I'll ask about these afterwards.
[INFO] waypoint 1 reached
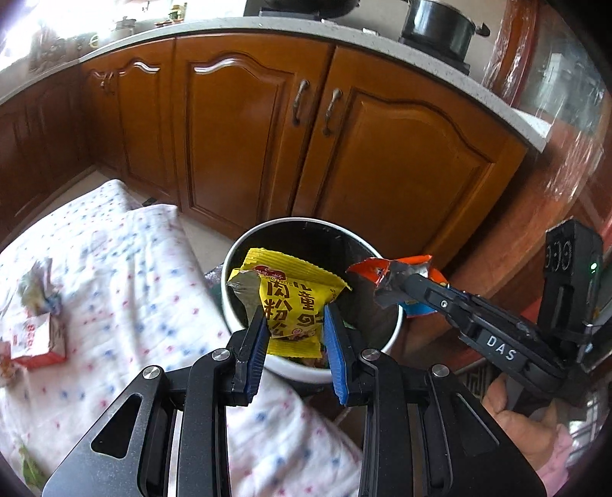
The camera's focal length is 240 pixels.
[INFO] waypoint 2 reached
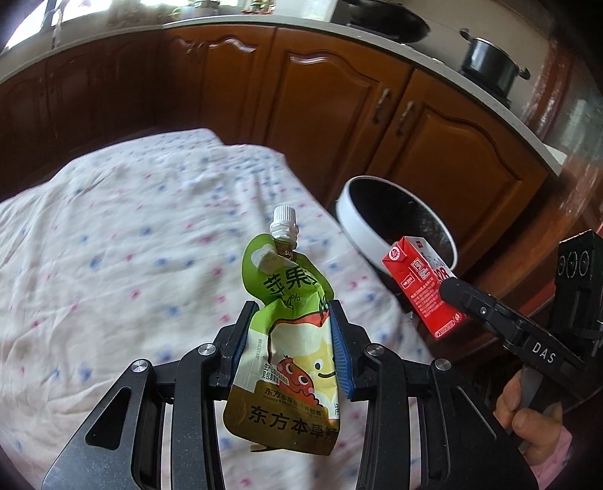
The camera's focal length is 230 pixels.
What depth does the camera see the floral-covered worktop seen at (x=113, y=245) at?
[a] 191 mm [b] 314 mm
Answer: [a] 191 mm
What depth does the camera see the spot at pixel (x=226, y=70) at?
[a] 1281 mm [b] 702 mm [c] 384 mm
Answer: [b] 702 mm
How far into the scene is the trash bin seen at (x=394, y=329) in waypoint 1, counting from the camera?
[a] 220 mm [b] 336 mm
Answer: [a] 220 mm
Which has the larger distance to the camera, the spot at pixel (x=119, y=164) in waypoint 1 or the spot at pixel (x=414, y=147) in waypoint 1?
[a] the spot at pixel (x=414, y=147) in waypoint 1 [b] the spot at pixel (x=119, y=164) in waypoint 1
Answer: [b] the spot at pixel (x=119, y=164) in waypoint 1
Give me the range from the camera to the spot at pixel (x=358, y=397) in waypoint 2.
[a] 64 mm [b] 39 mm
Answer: [a] 64 mm
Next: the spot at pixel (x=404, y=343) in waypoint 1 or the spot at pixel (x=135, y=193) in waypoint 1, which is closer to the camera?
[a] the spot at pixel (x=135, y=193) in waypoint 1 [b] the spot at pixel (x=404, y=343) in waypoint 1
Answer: [b] the spot at pixel (x=404, y=343) in waypoint 1
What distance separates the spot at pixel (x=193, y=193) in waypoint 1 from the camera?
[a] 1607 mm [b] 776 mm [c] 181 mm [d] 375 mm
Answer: [b] 776 mm
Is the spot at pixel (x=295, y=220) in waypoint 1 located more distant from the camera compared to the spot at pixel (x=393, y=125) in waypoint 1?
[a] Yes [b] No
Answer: [b] No
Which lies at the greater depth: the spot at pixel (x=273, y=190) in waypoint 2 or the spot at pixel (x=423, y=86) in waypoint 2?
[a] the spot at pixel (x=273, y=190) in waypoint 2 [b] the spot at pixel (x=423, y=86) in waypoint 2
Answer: [b] the spot at pixel (x=423, y=86) in waypoint 2
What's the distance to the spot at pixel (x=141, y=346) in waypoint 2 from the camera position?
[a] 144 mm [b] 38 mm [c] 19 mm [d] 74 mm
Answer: [a] 144 mm
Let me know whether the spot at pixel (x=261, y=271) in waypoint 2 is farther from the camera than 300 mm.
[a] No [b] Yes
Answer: [a] No
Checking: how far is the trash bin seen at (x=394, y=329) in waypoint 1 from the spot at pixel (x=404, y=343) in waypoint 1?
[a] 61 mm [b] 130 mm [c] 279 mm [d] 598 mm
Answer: [d] 598 mm
